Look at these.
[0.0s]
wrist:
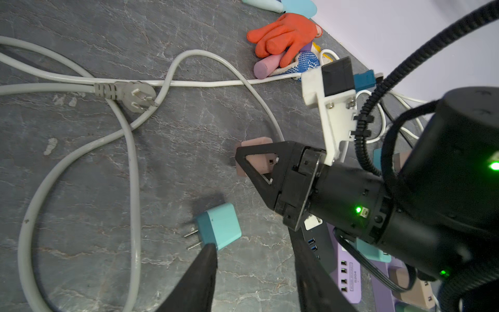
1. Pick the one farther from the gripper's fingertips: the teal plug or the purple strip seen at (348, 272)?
The purple strip.
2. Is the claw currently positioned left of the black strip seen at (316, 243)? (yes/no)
Yes.
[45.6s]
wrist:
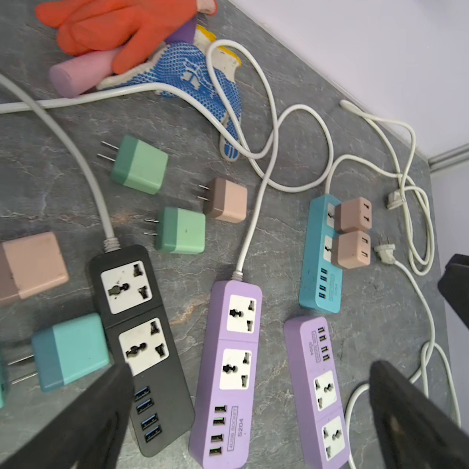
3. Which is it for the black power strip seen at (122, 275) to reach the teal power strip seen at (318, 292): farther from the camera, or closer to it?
Farther.
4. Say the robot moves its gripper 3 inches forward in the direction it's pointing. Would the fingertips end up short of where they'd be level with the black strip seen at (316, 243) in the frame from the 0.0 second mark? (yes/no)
Yes.
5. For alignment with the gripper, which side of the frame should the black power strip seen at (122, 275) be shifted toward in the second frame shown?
Right.
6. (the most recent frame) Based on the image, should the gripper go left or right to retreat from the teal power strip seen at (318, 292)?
Left.
